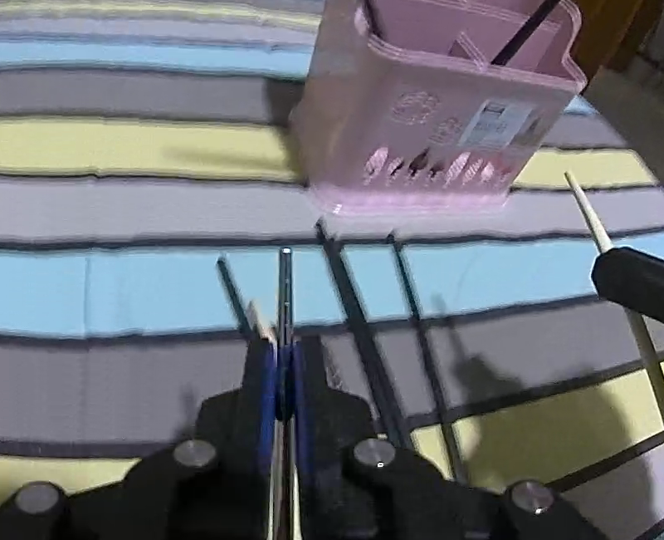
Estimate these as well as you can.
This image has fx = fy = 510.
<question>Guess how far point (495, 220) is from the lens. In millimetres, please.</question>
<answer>It's roughly 324 mm from the lens.</answer>
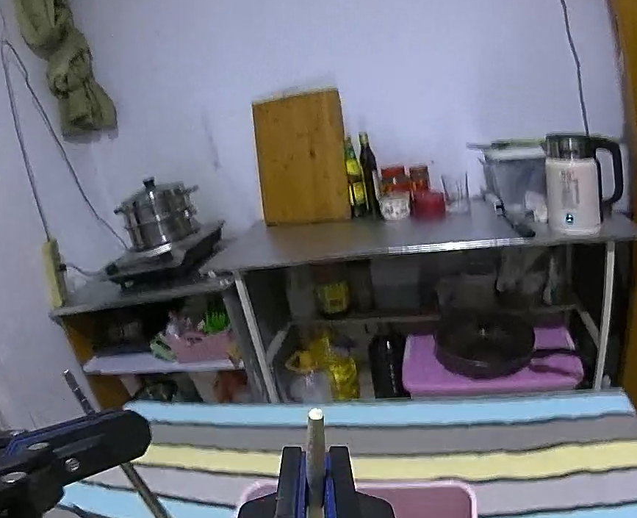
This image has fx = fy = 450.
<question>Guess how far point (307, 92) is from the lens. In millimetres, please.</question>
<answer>It's roughly 1426 mm from the lens.</answer>
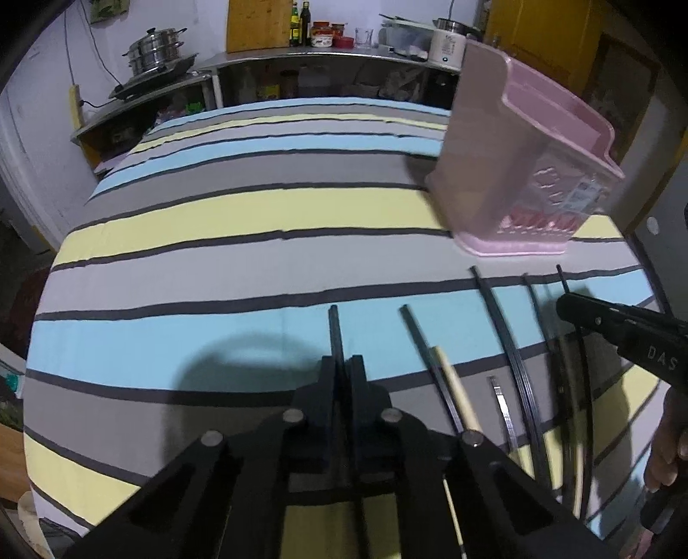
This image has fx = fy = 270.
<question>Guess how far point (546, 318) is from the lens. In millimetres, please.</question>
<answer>It's roughly 145 mm from the lens.</answer>
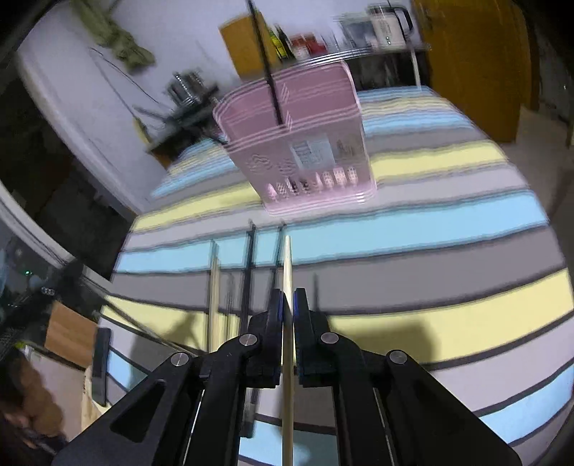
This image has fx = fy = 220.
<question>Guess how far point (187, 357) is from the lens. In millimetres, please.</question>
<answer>It's roughly 65 mm from the lens.</answer>
